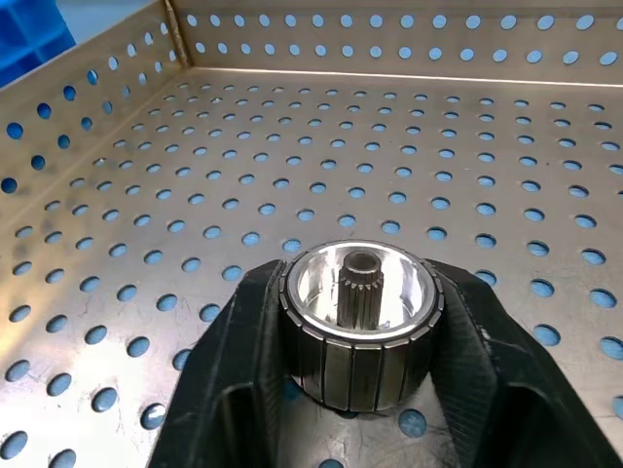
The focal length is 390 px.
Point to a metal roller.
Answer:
(362,323)

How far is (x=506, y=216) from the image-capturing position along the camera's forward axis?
0.136 metres

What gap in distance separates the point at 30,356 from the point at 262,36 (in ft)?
0.655

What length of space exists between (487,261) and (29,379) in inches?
5.70

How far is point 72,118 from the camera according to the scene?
0.593ft

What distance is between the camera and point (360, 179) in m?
0.158

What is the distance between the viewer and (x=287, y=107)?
202 mm

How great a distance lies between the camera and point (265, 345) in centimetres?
6.5

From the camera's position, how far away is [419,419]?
8.9 centimetres

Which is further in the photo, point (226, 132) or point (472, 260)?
point (226, 132)

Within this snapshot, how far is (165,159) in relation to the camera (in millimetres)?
181

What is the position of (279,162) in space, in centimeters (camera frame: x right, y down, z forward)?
(-1.2, -3.3, 17.0)

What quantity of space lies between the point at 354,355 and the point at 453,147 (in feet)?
0.414

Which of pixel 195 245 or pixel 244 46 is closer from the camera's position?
pixel 195 245

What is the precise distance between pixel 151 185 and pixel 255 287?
11.1 cm

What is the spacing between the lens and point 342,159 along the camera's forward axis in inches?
6.61

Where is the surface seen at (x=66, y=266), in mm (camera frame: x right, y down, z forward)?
(-89, 11, 140)

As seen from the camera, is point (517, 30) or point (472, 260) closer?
point (472, 260)
